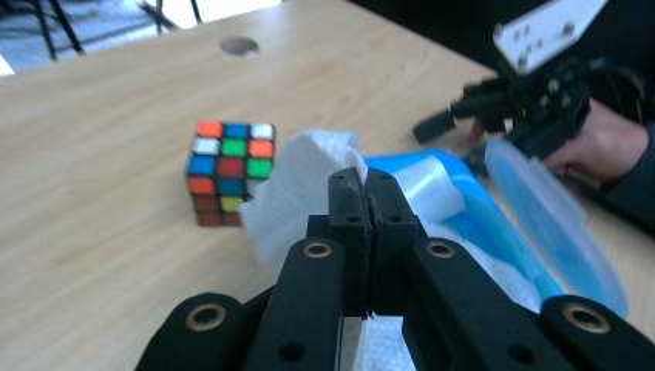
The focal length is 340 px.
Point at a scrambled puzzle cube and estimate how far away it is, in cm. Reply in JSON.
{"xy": [230, 159], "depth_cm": 22.5}
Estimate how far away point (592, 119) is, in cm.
27.3
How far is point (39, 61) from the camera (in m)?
1.345
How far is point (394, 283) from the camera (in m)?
0.081
